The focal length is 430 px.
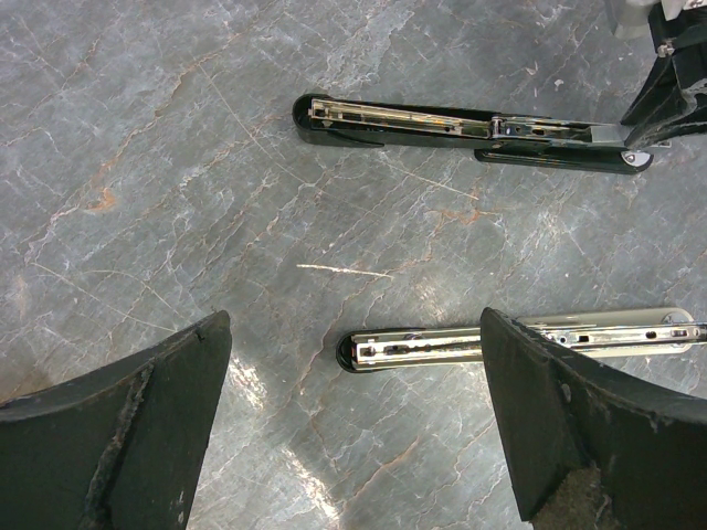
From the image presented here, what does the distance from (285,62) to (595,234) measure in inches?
10.74

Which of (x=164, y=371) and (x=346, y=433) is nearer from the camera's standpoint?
(x=164, y=371)

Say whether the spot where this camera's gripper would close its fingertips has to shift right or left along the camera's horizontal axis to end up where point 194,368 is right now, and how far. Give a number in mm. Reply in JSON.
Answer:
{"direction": "left", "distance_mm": 43}

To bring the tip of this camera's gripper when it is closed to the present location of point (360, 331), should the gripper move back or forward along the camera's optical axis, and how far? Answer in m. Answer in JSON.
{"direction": "forward", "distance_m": 0.147}

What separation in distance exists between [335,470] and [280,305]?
12.0cm

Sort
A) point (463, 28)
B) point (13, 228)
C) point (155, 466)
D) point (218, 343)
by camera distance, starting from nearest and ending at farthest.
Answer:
point (155, 466), point (218, 343), point (13, 228), point (463, 28)

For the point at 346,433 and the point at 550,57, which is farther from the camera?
the point at 550,57

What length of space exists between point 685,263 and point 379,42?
306 millimetres

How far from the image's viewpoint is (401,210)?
31.7 cm

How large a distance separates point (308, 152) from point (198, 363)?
21.8cm

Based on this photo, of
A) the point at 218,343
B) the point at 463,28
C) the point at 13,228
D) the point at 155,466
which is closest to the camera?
the point at 155,466

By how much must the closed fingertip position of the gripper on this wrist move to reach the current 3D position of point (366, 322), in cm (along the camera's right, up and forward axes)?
(0.6, -2.1, 15.8)

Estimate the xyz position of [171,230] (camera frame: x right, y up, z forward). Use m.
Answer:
(-0.127, 0.024, 0.290)

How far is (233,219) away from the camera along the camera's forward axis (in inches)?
11.69

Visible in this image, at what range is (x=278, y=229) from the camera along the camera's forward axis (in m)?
0.302

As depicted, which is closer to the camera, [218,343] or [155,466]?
[155,466]

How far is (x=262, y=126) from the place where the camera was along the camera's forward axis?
305 millimetres

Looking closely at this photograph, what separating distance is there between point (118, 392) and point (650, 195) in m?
0.403

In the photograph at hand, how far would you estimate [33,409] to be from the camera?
0.228 ft

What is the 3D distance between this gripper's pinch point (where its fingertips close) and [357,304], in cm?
15.8

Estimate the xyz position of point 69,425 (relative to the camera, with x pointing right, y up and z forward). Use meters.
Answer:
(-0.046, -0.025, 0.067)

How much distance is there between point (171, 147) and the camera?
0.294 m

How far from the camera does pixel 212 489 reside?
0.281 meters

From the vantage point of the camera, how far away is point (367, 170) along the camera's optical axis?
315 mm

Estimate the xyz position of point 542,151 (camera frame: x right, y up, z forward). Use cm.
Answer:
(13.8, 8.6, 32.5)

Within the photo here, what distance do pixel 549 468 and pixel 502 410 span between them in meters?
0.031

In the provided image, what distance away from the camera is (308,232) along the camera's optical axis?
305mm
